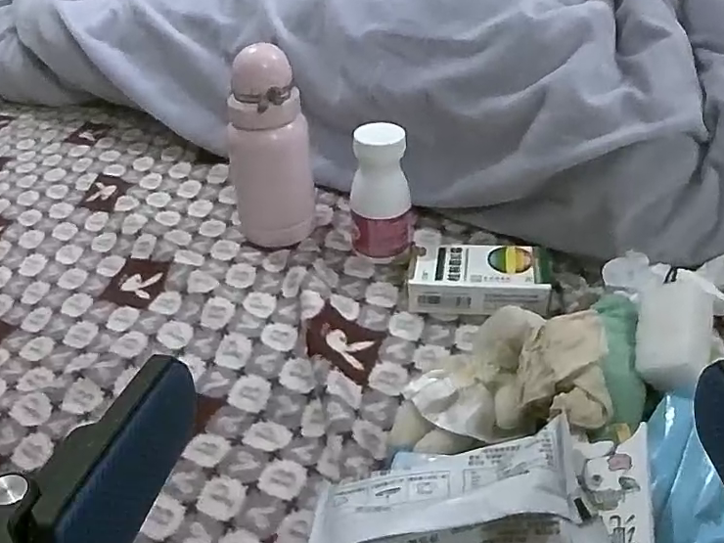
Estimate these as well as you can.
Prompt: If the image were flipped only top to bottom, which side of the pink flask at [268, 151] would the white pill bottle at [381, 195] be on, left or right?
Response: right

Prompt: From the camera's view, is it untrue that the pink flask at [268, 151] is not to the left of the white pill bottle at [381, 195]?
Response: yes

